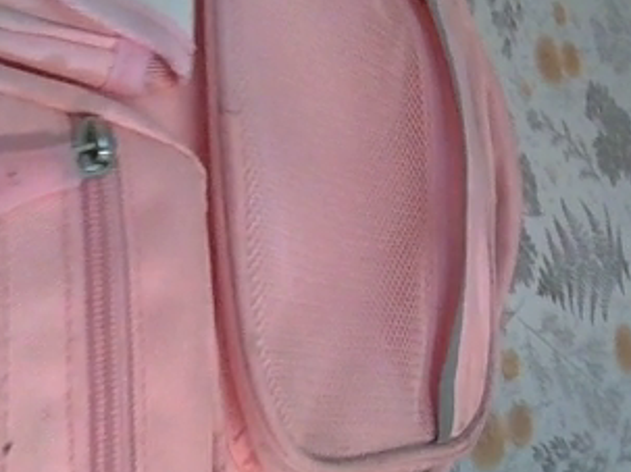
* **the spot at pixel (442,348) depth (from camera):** 287 mm
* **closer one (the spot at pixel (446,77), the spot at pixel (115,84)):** The spot at pixel (115,84)
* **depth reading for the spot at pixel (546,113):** 608 mm
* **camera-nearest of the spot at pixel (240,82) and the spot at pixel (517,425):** The spot at pixel (240,82)
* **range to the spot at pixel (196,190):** 215 mm
